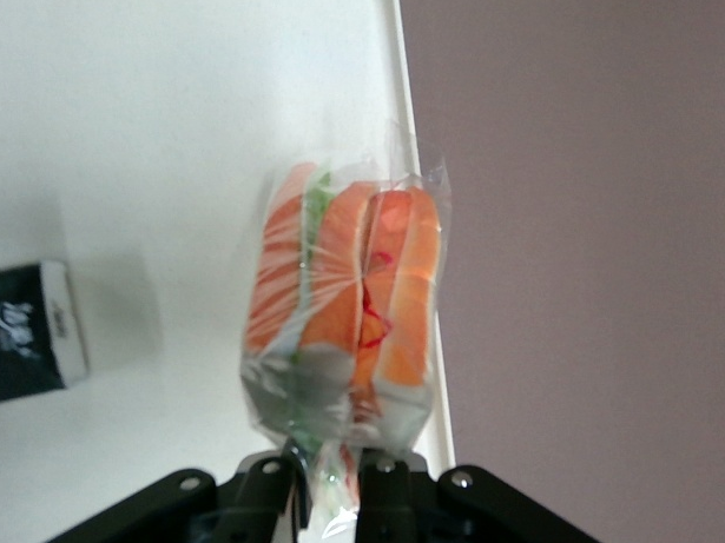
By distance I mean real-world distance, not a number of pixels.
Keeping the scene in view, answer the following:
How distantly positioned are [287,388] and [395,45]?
196 mm

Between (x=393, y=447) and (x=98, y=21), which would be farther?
(x=98, y=21)

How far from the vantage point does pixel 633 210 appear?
0.27 meters

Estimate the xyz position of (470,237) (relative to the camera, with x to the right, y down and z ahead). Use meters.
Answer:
(0.060, -0.019, 0.248)

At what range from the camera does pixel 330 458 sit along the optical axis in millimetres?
121

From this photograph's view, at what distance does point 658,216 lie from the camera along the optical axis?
273 mm

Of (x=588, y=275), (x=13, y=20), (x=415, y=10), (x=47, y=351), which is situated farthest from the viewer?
(x=588, y=275)

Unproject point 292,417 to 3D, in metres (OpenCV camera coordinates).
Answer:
(-0.018, 0.038, 0.120)

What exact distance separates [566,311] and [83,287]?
25.1 cm

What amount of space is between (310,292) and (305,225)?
0.02 metres

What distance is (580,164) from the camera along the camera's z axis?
0.861 ft

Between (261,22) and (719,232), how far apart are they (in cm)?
30.1

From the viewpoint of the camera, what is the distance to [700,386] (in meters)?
0.28

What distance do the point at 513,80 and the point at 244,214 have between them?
0.17 meters

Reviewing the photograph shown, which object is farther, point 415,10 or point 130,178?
point 415,10

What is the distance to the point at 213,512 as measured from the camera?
0.279 feet

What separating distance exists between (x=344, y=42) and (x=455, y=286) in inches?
5.53

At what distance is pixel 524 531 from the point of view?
0.08 m

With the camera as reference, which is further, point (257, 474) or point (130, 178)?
point (130, 178)

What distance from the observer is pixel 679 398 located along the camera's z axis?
0.28 m

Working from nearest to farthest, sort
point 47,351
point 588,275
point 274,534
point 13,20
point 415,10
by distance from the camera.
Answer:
point 274,534 → point 47,351 → point 13,20 → point 415,10 → point 588,275

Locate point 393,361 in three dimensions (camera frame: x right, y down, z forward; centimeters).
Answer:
(0.8, 2.3, 11.5)

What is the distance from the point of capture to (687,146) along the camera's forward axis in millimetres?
278
